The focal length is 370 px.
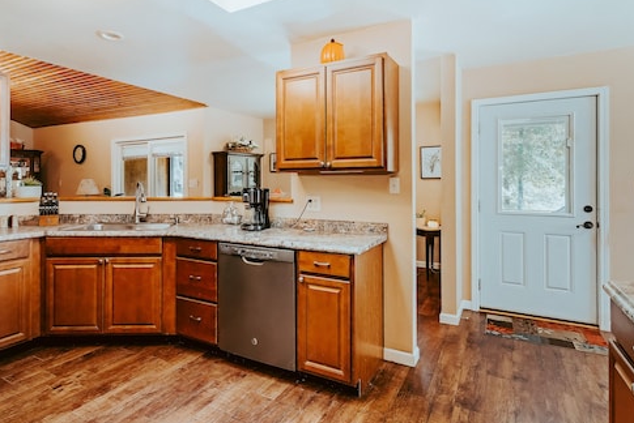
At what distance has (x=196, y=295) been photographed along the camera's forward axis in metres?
2.73

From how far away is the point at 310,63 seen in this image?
2833 millimetres

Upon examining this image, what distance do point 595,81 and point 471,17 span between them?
1459 mm

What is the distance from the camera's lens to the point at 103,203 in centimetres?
334

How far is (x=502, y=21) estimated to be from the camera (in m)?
2.61

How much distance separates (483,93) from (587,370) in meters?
2.38

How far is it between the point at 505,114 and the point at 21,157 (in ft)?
25.3

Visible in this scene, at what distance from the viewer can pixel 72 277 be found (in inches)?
108

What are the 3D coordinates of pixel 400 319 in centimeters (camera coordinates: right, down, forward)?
(57, 74, 265)

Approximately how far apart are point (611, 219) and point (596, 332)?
3.07 feet

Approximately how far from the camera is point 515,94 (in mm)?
3446

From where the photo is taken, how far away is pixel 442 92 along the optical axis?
11.0ft

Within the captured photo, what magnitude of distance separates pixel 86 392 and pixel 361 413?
1591mm

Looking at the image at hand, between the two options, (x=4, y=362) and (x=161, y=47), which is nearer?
(x=4, y=362)

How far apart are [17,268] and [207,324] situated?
4.54ft

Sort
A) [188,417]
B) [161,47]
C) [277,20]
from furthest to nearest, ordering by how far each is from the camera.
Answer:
[161,47] > [277,20] > [188,417]

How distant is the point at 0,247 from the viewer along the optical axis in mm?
2473

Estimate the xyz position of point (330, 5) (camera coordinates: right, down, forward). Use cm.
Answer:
(8, -131, 230)

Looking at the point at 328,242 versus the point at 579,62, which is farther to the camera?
the point at 579,62

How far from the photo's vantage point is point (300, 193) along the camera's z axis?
2947 mm

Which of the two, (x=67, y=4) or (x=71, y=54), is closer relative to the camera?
(x=67, y=4)

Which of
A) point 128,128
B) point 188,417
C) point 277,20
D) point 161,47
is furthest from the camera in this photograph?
point 128,128

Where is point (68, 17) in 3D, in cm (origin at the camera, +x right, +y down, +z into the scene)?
(-168, -131, 239)
